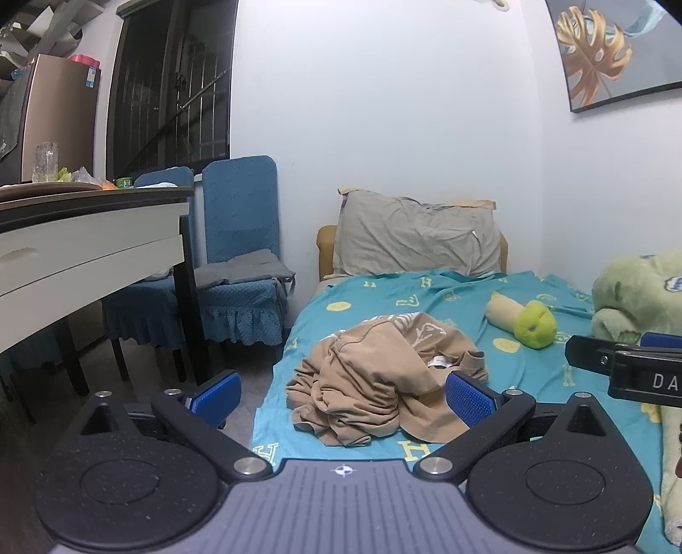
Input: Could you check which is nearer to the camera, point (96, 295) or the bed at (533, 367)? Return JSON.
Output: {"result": "point (96, 295)"}
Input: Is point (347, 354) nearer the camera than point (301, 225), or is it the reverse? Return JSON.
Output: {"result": "point (347, 354)"}
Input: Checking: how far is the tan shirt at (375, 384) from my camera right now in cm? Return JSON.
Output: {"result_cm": 39.3}
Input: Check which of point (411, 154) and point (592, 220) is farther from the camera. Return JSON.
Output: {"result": "point (411, 154)"}
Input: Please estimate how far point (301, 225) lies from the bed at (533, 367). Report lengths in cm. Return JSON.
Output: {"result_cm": 114.2}
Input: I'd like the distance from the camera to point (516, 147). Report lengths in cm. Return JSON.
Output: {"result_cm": 124.0}
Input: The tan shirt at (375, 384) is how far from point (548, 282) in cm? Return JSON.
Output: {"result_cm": 106.4}
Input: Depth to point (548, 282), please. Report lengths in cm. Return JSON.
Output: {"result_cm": 109.0}
